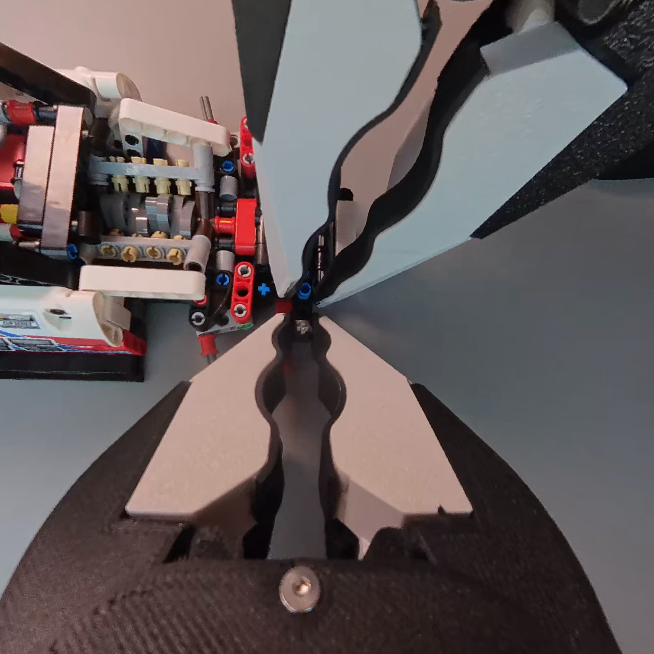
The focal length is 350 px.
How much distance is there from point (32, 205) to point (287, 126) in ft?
0.281

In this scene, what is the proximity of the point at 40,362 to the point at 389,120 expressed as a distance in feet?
0.654

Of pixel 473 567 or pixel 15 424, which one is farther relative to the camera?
pixel 15 424

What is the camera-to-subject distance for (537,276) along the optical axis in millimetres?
185

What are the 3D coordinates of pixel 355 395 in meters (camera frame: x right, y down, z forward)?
(0.007, 0.018, 0.091)

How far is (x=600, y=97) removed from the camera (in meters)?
0.075

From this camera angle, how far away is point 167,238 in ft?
0.427

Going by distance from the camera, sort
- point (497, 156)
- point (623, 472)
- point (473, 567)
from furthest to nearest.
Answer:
point (623, 472) → point (497, 156) → point (473, 567)

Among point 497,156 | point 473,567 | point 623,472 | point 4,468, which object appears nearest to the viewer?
point 473,567

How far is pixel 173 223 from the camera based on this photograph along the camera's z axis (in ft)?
0.431

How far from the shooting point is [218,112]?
0.589 ft

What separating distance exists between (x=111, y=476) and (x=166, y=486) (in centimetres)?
1.2

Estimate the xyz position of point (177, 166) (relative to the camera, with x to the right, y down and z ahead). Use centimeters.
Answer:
(-5.6, -5.8, 12.9)

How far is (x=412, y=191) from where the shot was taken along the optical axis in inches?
3.93

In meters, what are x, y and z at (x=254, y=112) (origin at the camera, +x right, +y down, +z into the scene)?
(-0.017, -0.048, 0.081)

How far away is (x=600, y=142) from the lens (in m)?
0.081

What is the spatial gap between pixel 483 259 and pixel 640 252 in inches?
3.32

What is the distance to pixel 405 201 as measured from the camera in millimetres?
101

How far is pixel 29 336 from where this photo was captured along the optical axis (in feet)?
0.371

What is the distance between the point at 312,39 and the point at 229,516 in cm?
9.2

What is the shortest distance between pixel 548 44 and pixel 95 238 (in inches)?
4.91

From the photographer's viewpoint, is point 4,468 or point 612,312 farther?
point 612,312
